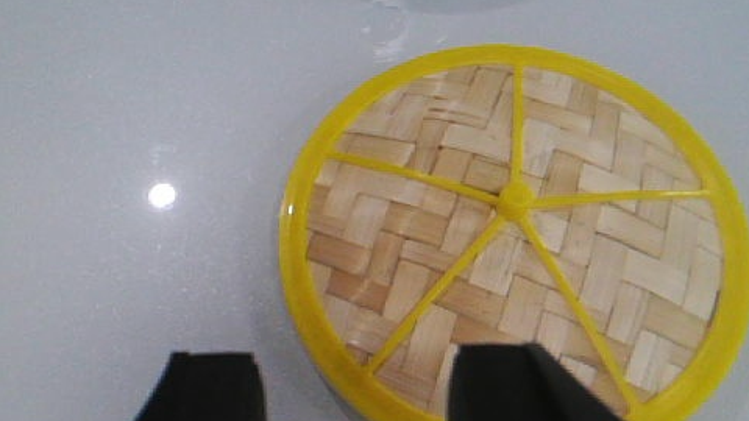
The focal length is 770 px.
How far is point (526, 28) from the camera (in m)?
0.448
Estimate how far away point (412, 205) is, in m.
0.359
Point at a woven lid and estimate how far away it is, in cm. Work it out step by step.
Position in the image: (495, 192)
Opposite edges: (283, 268), (745, 224)
Span in the image = √((745 − 283)² + (268 − 224)²) = 464 px
Actual span ≈ 21.7 cm
Distance from the camera = focal length × actual span / span in the image = 770 × 21.7 / 464 = 36.0 cm
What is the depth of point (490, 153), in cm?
36.6
